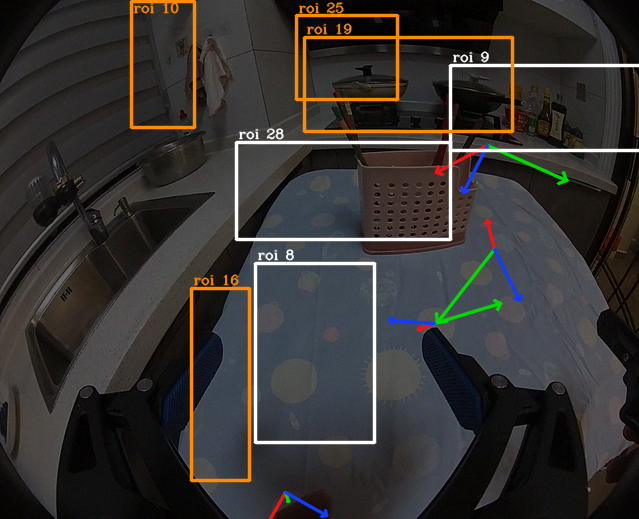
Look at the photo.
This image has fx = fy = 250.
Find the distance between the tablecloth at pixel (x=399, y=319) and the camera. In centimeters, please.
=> 28.7
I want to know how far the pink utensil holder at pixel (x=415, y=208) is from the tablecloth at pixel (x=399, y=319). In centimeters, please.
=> 15.4
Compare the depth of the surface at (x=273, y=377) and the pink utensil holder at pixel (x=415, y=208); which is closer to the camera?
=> surface at (x=273, y=377)
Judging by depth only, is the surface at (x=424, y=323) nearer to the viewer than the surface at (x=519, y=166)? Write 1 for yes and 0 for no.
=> 1
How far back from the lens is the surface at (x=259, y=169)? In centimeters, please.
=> 58.6
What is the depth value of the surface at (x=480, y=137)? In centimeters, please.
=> 64.4
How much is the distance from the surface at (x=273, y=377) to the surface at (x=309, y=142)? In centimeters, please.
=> 70.9
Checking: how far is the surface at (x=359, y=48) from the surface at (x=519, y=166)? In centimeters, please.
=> 88.9
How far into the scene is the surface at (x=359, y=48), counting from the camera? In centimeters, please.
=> 84.6
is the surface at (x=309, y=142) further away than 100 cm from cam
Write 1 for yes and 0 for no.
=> 0
